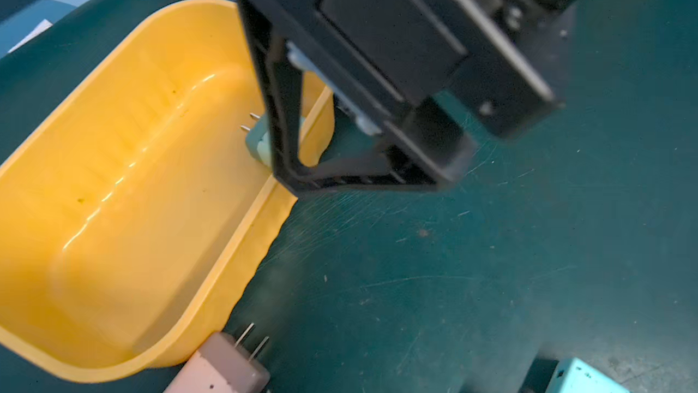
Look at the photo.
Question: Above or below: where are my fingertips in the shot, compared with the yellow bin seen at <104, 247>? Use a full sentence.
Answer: In the shot, the fingertips are below the yellow bin seen at <104, 247>.

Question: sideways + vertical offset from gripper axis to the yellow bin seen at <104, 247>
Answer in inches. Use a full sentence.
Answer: To line the gripper up with the yellow bin seen at <104, 247> in its own frame, it should move 7.8 inches to the left and 2.6 inches down.

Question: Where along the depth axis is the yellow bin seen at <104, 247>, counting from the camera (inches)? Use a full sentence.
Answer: Relative to the camera, the yellow bin seen at <104, 247> sits at a depth of 10.1 inches.

